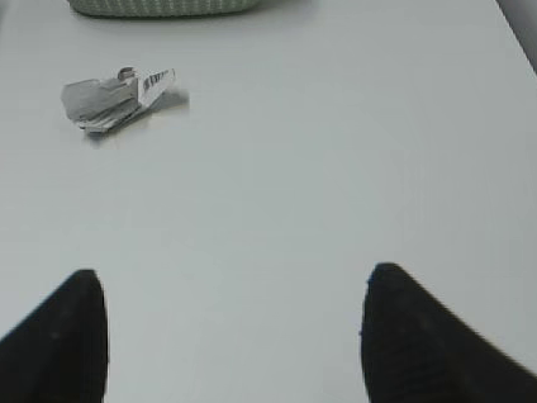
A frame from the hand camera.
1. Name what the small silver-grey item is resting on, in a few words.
A pale, plain tabletop
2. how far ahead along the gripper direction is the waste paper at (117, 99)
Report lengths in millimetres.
313
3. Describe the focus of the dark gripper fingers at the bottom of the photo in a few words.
Blurry, out of focus
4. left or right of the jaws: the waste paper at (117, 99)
left
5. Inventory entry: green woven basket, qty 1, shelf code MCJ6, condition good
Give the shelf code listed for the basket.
MCJ6
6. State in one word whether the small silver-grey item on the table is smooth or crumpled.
Crumpled
